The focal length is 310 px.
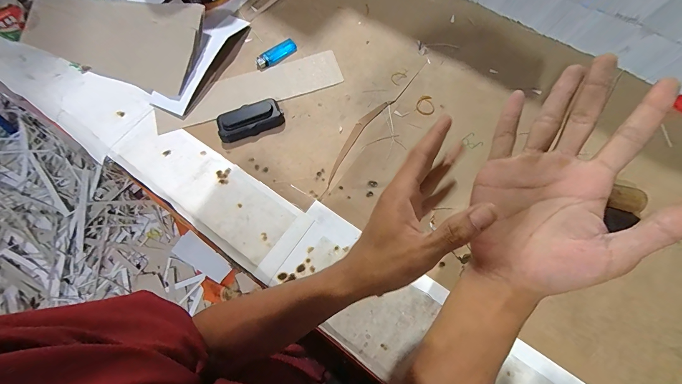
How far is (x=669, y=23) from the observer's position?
1.533ft

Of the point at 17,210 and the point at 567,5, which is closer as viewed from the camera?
the point at 567,5

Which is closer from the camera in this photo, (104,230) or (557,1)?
(557,1)

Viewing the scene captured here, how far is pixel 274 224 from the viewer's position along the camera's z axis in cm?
45.9

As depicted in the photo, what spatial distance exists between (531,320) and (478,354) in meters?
0.199

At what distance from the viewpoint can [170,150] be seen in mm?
508

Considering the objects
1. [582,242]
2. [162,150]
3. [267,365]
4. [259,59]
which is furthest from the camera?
[259,59]

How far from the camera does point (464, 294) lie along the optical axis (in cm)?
27.7

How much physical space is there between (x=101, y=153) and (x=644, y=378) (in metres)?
0.843

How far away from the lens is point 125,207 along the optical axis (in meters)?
1.175

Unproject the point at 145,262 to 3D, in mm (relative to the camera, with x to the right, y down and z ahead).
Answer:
(-737, 264, 1150)

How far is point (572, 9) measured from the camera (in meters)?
0.533

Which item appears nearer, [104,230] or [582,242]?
[582,242]

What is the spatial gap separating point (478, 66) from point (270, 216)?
46.3 centimetres

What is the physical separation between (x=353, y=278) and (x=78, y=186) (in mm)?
1368

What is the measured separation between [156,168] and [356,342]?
0.411 meters

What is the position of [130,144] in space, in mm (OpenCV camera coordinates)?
(-355, -80, 517)

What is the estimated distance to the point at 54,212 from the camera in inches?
45.51

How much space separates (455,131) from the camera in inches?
20.15

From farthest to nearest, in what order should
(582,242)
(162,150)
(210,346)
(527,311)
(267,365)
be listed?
1. (162,150)
2. (267,365)
3. (210,346)
4. (527,311)
5. (582,242)

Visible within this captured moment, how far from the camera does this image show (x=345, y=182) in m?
0.482

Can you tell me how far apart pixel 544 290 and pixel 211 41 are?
1.995ft

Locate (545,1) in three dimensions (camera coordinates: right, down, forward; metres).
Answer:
(0.368, -0.342, 0.550)
